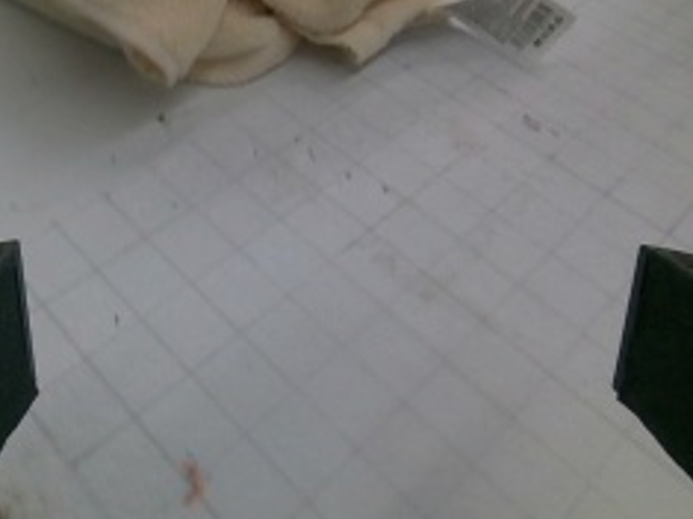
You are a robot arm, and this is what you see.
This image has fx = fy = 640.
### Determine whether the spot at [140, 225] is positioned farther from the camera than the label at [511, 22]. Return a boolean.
false

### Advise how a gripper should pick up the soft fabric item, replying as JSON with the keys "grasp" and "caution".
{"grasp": "pinch a raised fold and lift slowly", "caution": "avoid pulling on the attached tag"}

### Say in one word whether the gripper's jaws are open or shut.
Open

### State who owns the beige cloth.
Can't tell from the photo.

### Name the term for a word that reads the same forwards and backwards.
A palindrome

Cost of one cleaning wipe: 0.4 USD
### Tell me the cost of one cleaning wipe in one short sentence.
One cleaning wipe costs 0.4 USD.

